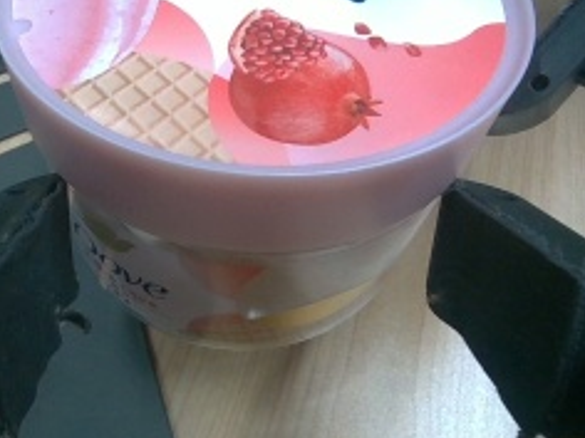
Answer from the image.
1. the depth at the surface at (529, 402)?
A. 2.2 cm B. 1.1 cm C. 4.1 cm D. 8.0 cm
D
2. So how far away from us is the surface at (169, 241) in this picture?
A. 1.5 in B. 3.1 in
B
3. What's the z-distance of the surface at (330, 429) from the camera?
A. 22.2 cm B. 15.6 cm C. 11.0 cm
B
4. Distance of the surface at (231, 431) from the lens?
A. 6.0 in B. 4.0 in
A
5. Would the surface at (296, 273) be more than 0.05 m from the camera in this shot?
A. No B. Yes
B
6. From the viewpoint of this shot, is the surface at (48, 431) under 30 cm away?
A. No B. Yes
B
